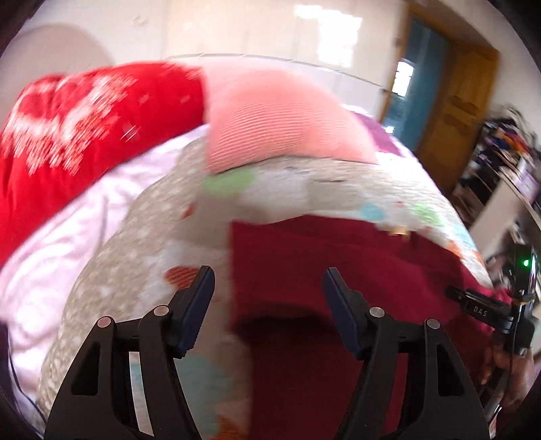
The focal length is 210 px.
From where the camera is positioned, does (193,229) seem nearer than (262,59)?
Yes

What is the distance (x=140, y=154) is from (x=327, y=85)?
175.4 centimetres

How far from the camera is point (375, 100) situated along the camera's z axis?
154.9 centimetres

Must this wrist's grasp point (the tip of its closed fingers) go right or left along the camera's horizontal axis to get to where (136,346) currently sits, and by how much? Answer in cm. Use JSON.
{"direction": "left", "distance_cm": 5.2}

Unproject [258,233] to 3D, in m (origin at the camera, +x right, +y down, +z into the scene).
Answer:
(-0.011, 0.014, 0.251)

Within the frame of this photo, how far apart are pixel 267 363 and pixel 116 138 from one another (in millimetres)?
405

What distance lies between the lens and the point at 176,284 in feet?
0.67

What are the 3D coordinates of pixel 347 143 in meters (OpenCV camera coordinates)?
(0.177, -0.177, 0.419)

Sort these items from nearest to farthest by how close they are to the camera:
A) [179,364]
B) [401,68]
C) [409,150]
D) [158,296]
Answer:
[179,364]
[158,296]
[401,68]
[409,150]

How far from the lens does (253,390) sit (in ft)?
0.43

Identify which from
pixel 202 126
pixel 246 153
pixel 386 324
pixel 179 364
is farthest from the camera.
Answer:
pixel 202 126

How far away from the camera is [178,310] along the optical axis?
76 millimetres

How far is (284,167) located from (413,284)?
29.9 centimetres

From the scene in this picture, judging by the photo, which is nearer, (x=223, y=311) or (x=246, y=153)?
(x=223, y=311)

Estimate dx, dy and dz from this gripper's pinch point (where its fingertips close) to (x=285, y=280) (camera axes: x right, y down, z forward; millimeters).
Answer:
(18, 24, 73)

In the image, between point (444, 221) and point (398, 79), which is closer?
point (444, 221)

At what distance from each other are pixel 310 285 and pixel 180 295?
145 millimetres

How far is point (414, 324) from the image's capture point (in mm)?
65

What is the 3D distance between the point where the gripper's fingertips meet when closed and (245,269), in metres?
0.09

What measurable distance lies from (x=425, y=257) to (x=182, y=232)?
374 mm

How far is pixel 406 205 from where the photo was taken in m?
0.38

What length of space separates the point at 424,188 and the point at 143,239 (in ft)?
2.20

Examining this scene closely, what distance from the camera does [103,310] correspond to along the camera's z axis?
154 millimetres

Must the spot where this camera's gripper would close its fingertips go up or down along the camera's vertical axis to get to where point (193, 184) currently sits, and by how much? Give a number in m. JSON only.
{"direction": "up", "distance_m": 0.097}

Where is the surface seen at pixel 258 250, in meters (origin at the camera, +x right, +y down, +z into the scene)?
(-0.010, 0.032, 0.230)

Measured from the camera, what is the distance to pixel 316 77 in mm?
1473

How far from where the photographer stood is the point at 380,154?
573 millimetres
